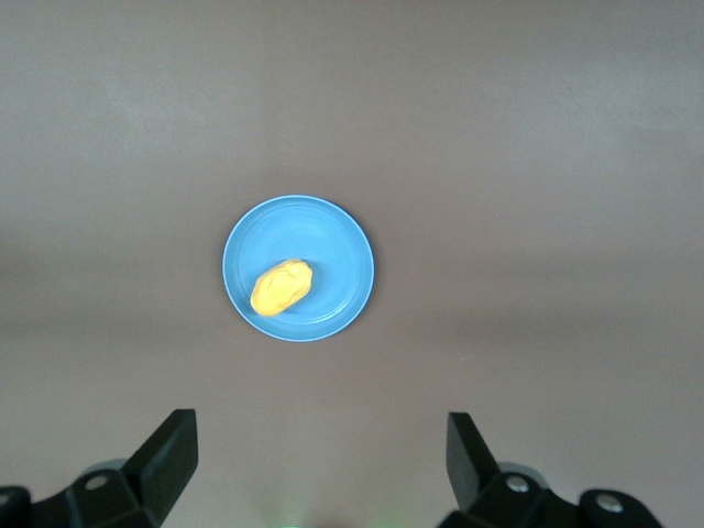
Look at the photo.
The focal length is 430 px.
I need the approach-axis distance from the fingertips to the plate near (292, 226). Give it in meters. around 0.415 m
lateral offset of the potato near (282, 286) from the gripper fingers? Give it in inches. 3.0 in left
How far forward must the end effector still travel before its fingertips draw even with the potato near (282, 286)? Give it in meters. around 0.370 m
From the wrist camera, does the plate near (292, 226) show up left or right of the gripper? left
